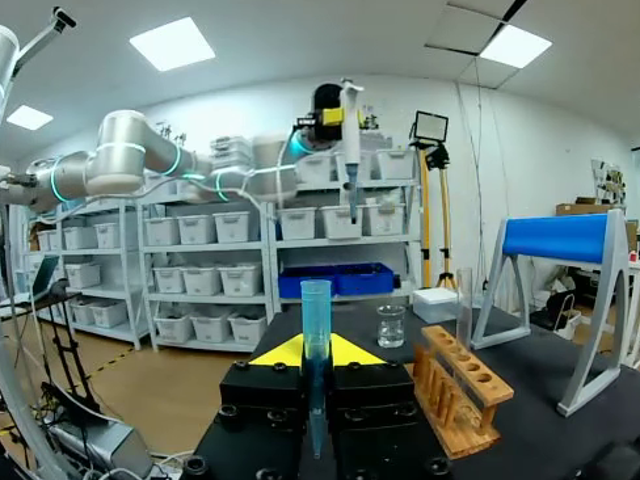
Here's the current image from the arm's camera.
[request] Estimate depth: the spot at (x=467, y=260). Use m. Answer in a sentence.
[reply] It's 2.50 m away.
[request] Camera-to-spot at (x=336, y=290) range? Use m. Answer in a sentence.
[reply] It's about 1.99 m away.
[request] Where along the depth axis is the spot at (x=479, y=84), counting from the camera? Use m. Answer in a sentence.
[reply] Its depth is about 2.41 m.
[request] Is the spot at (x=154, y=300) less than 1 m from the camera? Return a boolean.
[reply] False
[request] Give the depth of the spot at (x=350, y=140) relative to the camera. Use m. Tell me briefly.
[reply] Maybe 0.39 m.
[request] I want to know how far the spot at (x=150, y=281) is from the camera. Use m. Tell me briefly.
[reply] Somewhere near 2.38 m.
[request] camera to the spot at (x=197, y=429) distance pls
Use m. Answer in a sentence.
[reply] I'd estimate 1.13 m.
